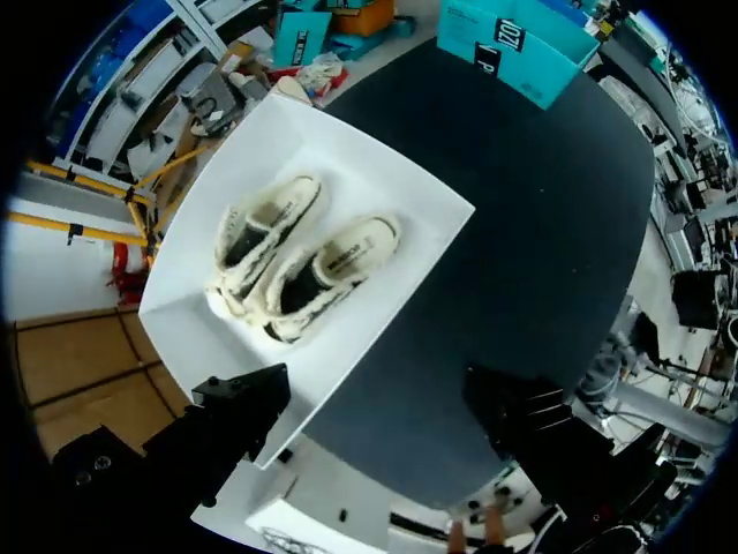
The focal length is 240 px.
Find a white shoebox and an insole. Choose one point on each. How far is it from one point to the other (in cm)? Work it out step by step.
White shoebox: pixel (285, 139), depth ≈ 31.6 cm
Insole: pixel (364, 245), depth ≈ 31.5 cm
Difference in the image plane ≈ 21.9 cm
Depth difference = 31.6 - 31.5 = 0.1 cm
Total distance = √(difference in the image plane² + depth difference²) = √(21.9² + 0.1²) = 21.9 cm
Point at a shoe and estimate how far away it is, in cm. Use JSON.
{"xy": [314, 279], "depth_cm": 27.3}
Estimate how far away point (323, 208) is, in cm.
34.5
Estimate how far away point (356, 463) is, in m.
0.338
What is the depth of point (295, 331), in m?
0.289
